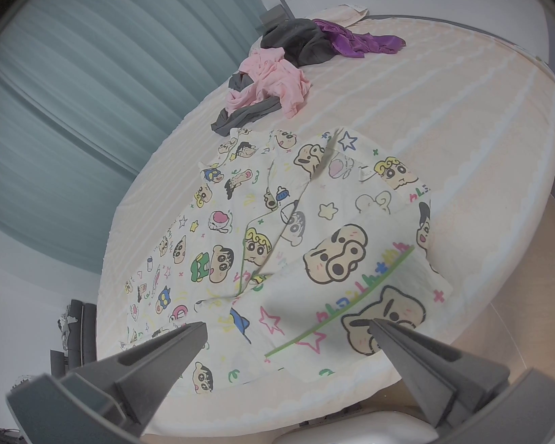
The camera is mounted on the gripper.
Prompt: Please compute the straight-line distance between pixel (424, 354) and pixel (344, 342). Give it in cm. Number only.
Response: 7.1

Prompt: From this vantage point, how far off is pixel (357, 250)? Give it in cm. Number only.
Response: 11.9

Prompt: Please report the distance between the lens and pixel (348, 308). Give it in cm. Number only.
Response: 10.7

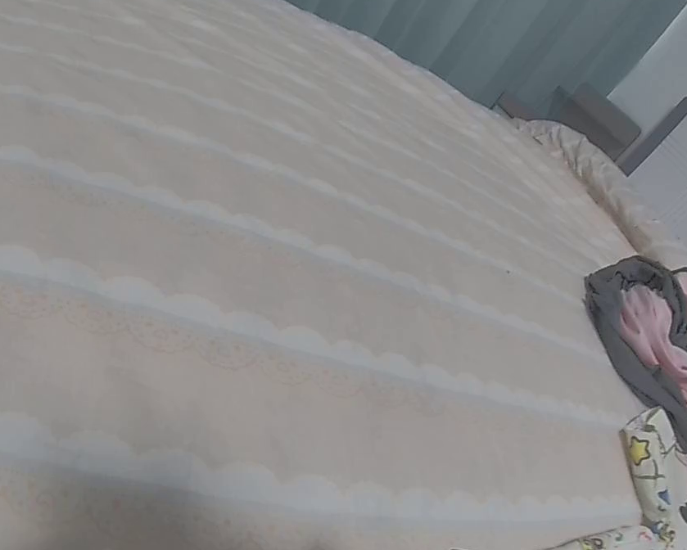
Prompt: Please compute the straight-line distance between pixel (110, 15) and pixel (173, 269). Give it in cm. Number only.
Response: 39.1

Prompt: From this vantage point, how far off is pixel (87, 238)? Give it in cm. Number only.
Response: 18.0

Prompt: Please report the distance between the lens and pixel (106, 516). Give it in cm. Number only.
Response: 10.7

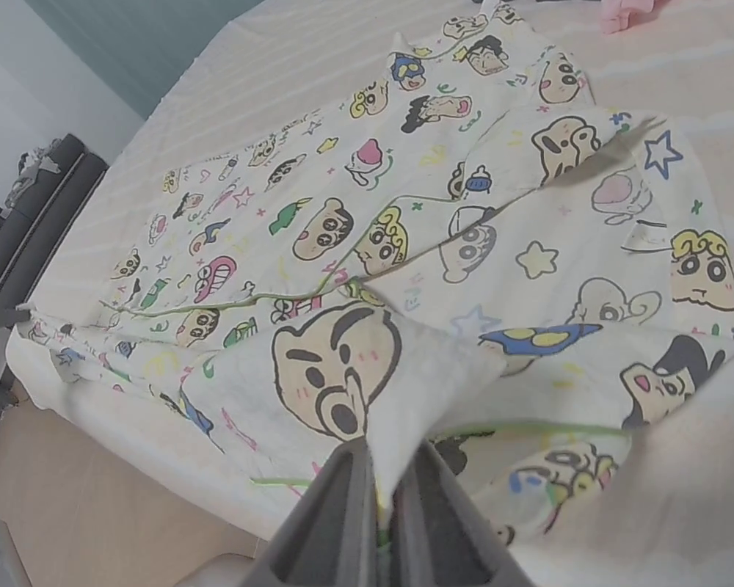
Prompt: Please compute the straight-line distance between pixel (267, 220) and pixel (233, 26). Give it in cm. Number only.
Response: 124.1

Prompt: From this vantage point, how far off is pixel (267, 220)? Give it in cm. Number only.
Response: 34.1

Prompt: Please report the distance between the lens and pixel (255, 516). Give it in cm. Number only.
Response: 22.2

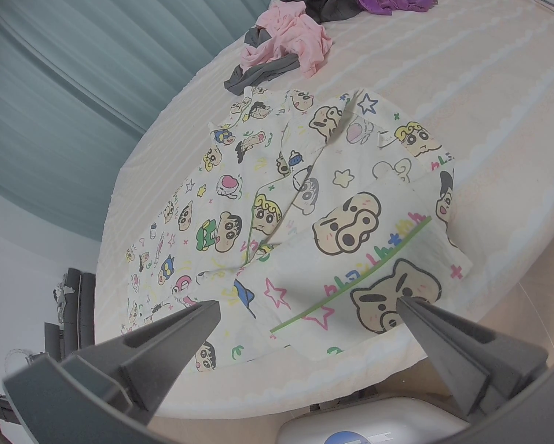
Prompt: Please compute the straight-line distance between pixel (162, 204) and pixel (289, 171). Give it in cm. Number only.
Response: 35.1

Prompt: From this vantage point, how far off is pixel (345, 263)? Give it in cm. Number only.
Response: 11.8

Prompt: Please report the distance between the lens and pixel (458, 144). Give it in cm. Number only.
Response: 11.9

